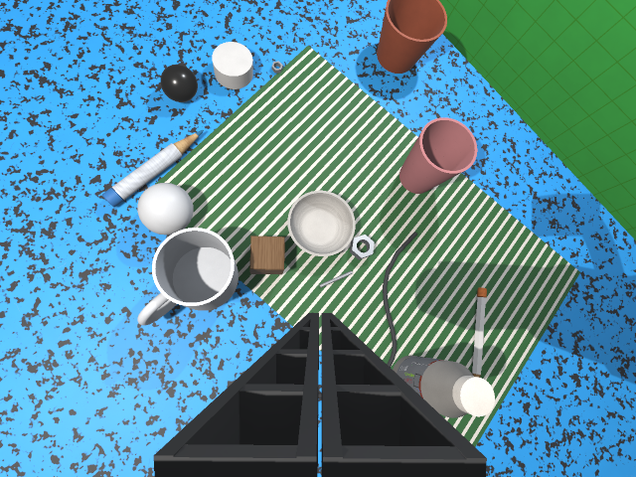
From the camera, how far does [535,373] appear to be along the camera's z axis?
0.469m

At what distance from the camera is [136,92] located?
47.7cm

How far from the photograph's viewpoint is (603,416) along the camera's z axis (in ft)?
1.537

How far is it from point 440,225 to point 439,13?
0.269 metres

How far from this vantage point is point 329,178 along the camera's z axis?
0.488 meters

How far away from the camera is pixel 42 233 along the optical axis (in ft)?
1.387

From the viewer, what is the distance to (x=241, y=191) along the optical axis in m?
0.467

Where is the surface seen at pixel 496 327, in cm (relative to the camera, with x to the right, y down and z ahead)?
(22.0, 11.0, 47.4)

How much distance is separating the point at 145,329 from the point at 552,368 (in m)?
0.482

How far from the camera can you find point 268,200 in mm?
469

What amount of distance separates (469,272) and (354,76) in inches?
12.05

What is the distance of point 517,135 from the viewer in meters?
0.547

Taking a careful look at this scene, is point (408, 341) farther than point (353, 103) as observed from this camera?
No

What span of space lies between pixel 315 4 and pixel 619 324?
59.9cm

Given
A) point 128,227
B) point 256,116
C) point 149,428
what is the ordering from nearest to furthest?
point 149,428 < point 128,227 < point 256,116

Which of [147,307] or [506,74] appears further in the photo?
[506,74]

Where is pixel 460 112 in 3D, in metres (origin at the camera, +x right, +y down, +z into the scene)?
(0.201, -0.177, 0.542)
